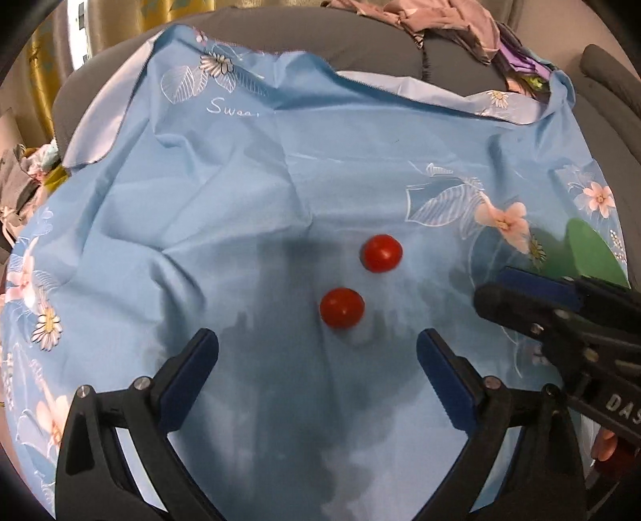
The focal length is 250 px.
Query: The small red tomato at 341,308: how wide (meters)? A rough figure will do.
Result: The estimated width of the small red tomato at 341,308 is 0.03 metres.
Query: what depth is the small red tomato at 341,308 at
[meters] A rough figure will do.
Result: Looking through the camera, the small red tomato at 341,308 is about 0.15 metres away.
